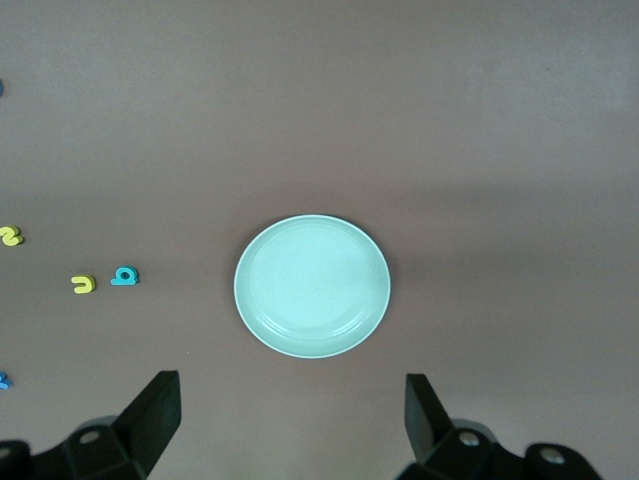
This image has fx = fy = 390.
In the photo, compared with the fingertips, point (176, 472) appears lower.
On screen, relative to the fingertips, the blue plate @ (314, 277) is higher.
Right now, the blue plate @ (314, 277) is 344 millimetres from the gripper tips.
